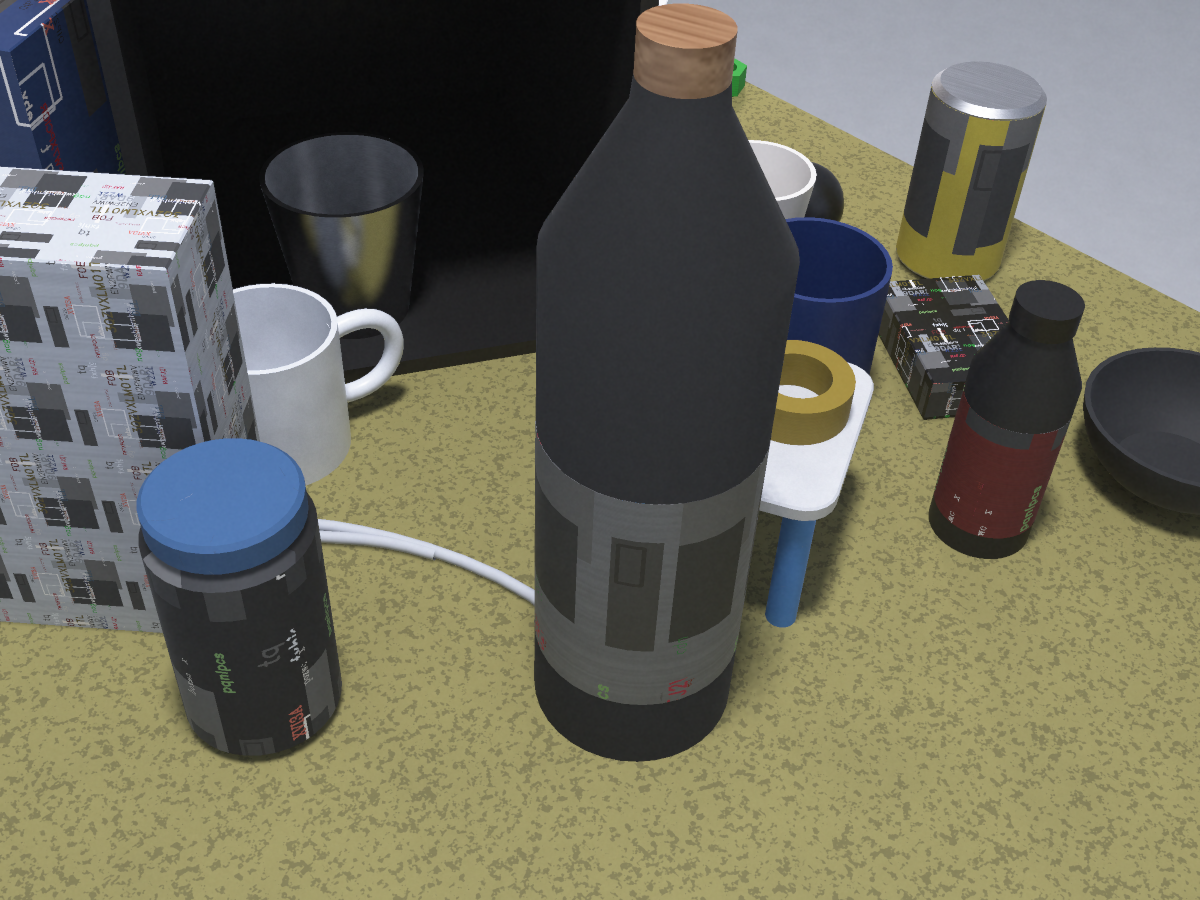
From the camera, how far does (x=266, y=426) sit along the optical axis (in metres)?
0.66

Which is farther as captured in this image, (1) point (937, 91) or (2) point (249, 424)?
(1) point (937, 91)

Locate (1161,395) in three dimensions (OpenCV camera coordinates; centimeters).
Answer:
(30.9, -3.0, 74.3)

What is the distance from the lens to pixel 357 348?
0.76m

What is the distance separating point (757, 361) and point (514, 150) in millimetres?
527

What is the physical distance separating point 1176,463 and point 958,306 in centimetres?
14.8

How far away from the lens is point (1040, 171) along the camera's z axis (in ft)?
7.66

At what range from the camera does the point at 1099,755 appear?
0.59 metres

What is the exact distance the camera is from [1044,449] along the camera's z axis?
625 mm

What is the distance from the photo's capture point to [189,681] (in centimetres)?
54.1

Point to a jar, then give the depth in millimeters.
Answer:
(241, 594), 499 millimeters

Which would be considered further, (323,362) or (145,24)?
(145,24)

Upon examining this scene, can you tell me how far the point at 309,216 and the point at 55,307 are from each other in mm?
222

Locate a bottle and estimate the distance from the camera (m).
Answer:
(1010, 425), 0.615 m

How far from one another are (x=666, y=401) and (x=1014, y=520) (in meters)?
0.28

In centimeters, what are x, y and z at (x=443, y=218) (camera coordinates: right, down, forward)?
(-10.0, -14.8, 86.3)

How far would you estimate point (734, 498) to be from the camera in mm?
485

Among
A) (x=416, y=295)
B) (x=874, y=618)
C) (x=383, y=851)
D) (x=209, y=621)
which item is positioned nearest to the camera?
(x=209, y=621)

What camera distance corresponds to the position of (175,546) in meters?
0.49
